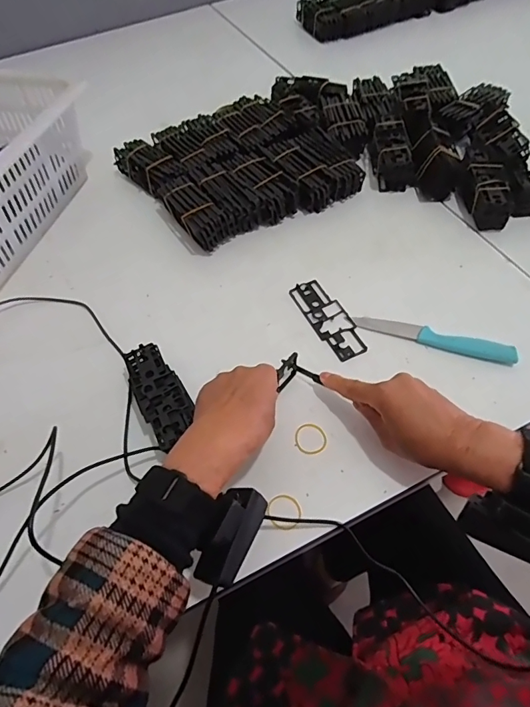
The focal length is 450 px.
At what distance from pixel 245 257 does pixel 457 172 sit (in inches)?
12.48

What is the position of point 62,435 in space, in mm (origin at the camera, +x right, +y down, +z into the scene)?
(-214, 87, 469)

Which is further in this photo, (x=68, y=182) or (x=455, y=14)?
(x=455, y=14)

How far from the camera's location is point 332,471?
428 mm

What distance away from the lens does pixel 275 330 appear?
0.529 m

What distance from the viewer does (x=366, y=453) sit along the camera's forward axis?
0.435 m

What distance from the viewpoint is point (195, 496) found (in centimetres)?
30.7

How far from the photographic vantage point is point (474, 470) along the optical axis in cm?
34.7

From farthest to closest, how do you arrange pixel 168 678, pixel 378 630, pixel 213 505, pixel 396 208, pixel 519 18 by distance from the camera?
pixel 519 18 → pixel 168 678 → pixel 396 208 → pixel 378 630 → pixel 213 505

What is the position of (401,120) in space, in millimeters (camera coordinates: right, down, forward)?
(203, -348, 663)

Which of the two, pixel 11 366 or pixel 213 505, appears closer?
pixel 213 505

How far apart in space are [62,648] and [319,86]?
2.697 ft

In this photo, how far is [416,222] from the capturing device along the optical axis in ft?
2.018

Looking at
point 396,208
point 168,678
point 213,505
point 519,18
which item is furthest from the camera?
point 519,18

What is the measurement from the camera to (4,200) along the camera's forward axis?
0.567 meters

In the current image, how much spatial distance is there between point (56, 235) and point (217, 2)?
885 mm

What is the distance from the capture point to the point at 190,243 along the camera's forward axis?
62.4cm

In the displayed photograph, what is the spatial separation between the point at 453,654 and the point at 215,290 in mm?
466

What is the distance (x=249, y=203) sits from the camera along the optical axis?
594 mm

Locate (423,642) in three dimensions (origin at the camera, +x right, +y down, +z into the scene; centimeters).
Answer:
(15.4, 28.0, 43.2)

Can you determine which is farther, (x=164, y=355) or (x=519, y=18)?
(x=519, y=18)

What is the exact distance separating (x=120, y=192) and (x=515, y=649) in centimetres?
77.6

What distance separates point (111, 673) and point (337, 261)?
493 mm
